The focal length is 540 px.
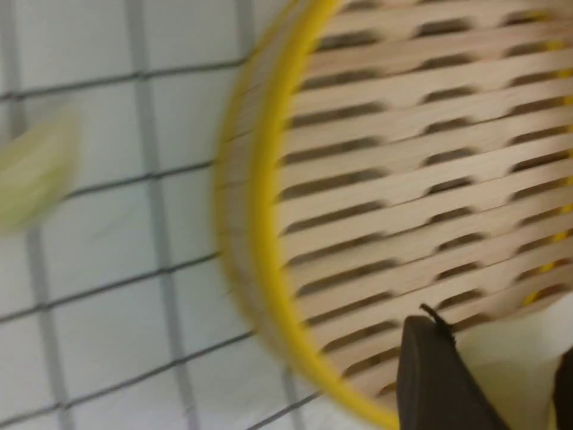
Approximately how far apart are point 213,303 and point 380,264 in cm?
8.1

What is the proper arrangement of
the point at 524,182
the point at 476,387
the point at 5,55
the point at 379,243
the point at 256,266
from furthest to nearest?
the point at 524,182 → the point at 379,243 → the point at 5,55 → the point at 256,266 → the point at 476,387

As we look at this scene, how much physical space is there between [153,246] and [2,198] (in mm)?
63

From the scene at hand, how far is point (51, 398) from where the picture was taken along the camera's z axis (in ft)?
0.736

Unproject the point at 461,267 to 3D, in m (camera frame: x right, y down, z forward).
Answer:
(0.090, 0.027, 0.277)

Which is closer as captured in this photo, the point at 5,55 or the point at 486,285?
the point at 5,55

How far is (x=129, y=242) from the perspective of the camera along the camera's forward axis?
0.777ft

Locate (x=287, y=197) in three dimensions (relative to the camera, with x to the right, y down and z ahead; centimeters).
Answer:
(0.1, -0.7, 23.5)

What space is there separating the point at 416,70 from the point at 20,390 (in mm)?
224

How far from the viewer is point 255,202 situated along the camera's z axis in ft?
0.607

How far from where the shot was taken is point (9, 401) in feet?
0.717

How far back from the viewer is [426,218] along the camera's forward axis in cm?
26.1

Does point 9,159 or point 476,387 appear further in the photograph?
point 9,159

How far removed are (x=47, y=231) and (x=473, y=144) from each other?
200 mm

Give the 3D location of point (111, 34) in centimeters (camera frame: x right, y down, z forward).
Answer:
(-7.5, -7.7, 23.2)

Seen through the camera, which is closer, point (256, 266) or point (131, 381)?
point (256, 266)

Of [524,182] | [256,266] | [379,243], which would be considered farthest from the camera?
[524,182]

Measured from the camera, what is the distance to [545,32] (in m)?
0.280

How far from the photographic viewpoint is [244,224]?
19.4cm

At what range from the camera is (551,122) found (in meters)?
0.284

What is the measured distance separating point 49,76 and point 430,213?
0.180 meters

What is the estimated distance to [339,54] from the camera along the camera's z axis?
24.0 centimetres
